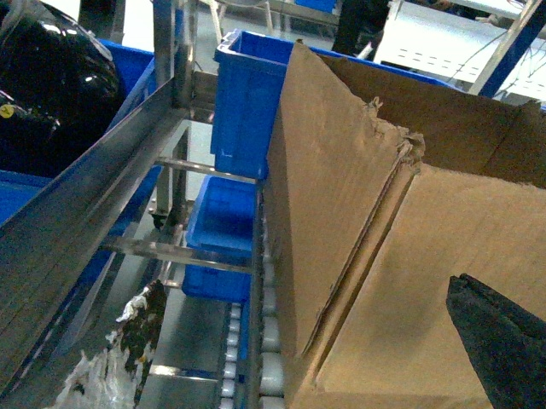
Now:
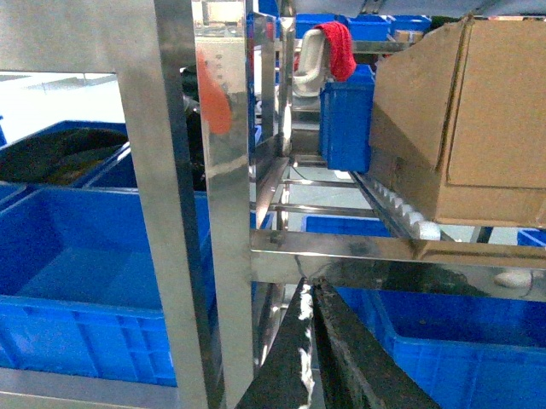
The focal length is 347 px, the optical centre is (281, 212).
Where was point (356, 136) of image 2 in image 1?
[255, 134]
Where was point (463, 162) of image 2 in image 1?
[342, 375]
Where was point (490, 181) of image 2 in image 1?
[380, 394]
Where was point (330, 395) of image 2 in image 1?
on the gripper
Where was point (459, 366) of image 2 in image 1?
out of view
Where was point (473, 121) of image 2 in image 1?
[371, 335]
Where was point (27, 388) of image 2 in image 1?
out of view
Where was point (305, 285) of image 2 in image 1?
on the gripper
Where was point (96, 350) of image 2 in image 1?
out of view
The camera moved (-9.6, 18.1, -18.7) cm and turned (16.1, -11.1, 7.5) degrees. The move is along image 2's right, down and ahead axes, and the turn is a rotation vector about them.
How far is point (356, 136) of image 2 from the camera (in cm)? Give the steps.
In image 1: (255, 134)
Lens distortion: small
With the camera's turn undone = (255, 134) rotated by (-16.1, 11.1, -7.5) degrees = (319, 232)
Parallax in y = 232 − 136 = 96 px
Pixels from centre = 232 − 212 = 20 px
Depth = (focal length × move down − pixels from centre × move ahead) ÷ parallax = (347 × 18.1 − 20 × (-18.7)) ÷ 96 = (6280.7 − (-374)) ÷ 96 = 6654.7 ÷ 96 = 69.3 cm
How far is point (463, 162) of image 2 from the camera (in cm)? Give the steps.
In image 1: (342, 375)
Lens distortion: small
With the camera's turn undone = (342, 375) rotated by (-16.1, 11.1, -7.5) degrees = (471, 517)
Parallax in y = 517 − 162 = 355 px
Pixels from centre = 517 − 212 = 305 px
Depth = (focal length × move down − pixels from centre × move ahead) ÷ parallax = (347 × 18.1 − 305 × (-18.7)) ÷ 355 = (6280.7 − (-5703.5)) ÷ 355 = 11984.2 ÷ 355 = 33.8 cm
